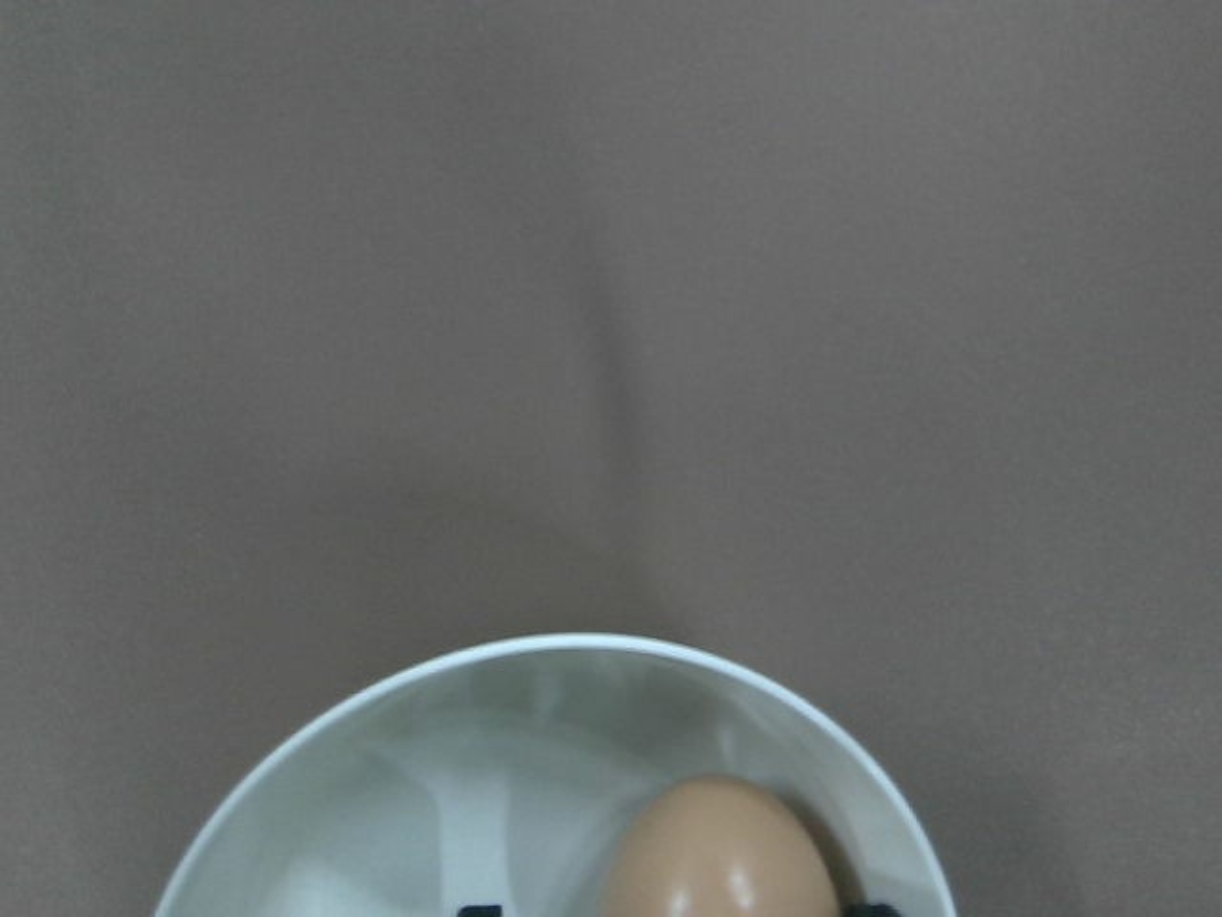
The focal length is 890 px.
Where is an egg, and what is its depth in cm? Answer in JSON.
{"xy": [715, 849], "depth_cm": 14.0}
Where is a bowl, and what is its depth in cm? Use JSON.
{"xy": [482, 778], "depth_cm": 16.8}
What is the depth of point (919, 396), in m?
0.18
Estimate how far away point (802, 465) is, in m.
0.18
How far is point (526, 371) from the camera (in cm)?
17.4
